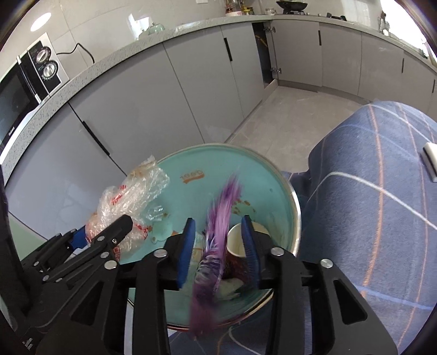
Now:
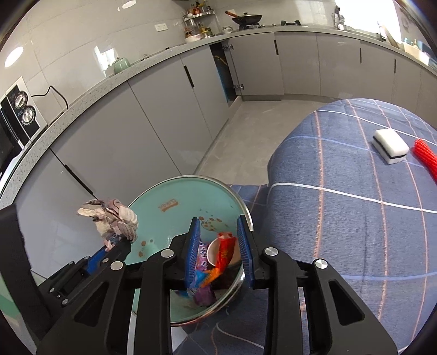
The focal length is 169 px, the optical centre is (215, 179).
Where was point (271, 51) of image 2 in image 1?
[314, 41]
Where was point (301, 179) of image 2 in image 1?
[362, 172]
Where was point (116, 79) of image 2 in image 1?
[150, 39]
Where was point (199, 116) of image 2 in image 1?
[233, 91]
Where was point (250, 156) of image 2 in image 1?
[279, 142]
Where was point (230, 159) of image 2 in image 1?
[258, 141]
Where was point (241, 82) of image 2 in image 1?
[279, 66]
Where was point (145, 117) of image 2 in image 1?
[177, 83]
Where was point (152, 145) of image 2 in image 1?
[180, 112]
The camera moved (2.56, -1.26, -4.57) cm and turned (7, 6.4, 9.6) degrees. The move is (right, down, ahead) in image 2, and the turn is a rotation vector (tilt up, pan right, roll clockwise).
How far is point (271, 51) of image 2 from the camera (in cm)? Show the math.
In image 1: (314, 41)
Lens distortion: too large to triangulate
Estimated depth ≈ 114.1 cm
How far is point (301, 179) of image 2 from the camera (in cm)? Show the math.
In image 1: (362, 172)
Lens distortion: too large to triangulate
Estimated depth ≈ 17.9 cm
